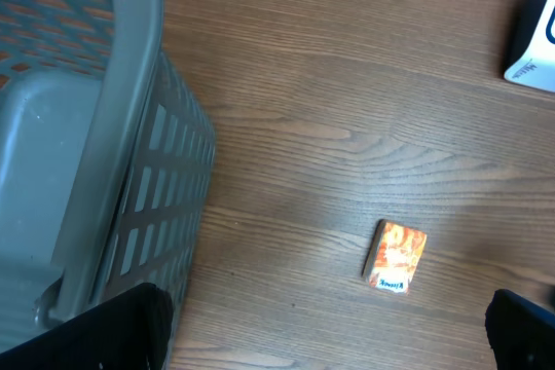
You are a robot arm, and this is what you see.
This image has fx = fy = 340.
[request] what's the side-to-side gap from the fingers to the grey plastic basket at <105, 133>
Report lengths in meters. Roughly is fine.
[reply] The lateral offset of the grey plastic basket at <105, 133> from the gripper fingertips is 0.08 meters left.
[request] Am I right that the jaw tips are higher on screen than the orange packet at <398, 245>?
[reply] No.
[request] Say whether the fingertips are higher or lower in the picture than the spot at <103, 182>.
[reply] The fingertips are lower in the picture.
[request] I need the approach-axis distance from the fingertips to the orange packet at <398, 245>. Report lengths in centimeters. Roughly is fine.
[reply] To be level with the orange packet at <398, 245>, the gripper must still advance 24 centimeters.
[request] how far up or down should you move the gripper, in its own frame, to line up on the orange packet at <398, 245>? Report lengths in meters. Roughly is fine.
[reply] In gripper coordinates, the vertical correction needed to align with the orange packet at <398, 245> is 0.15 meters down.
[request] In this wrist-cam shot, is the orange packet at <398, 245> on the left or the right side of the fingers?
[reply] From the hand's current position, the orange packet at <398, 245> is to the right.
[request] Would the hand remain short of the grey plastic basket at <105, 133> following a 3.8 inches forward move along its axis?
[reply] No.
